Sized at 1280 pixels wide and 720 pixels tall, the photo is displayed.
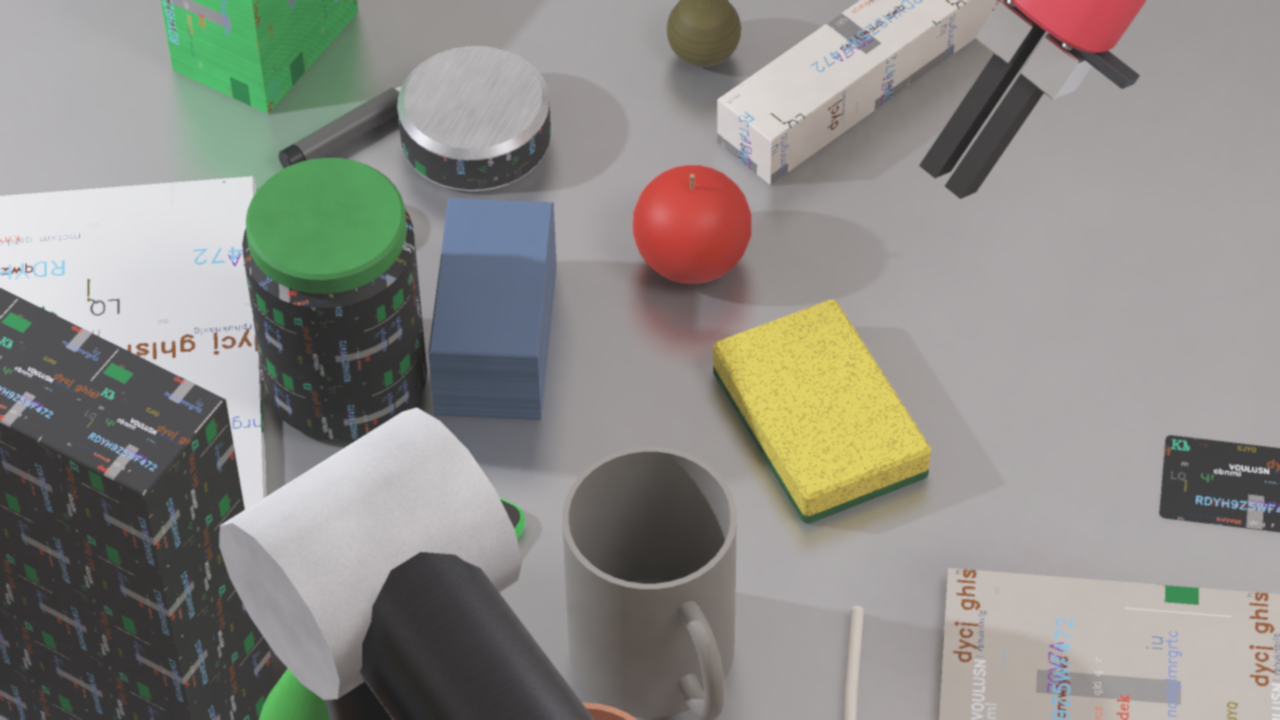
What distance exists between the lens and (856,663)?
5.758 feet

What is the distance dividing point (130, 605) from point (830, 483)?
0.401m

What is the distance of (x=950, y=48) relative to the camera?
201.0 centimetres

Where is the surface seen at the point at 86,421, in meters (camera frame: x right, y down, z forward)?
(-0.238, 0.026, 1.509)

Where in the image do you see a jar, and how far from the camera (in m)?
(335, 298), 1.757 m

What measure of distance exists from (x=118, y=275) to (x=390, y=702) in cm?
84.8

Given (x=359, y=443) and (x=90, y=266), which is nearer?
(x=359, y=443)

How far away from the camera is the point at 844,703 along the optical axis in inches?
68.58

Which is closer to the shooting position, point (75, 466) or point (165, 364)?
point (75, 466)

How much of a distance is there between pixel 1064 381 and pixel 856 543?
6.11 inches

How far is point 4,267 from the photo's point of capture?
191.4 centimetres

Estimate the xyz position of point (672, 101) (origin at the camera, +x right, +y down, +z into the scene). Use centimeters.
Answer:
(1.9, -14.7, 199.8)

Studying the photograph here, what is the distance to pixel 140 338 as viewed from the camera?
188.3 cm

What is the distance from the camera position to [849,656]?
175.8 centimetres

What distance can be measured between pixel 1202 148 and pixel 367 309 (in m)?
0.506

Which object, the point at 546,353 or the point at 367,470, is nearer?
the point at 367,470

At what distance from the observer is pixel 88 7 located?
2049 millimetres

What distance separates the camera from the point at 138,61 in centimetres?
202.2

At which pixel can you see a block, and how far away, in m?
(493, 309), 1.834 m
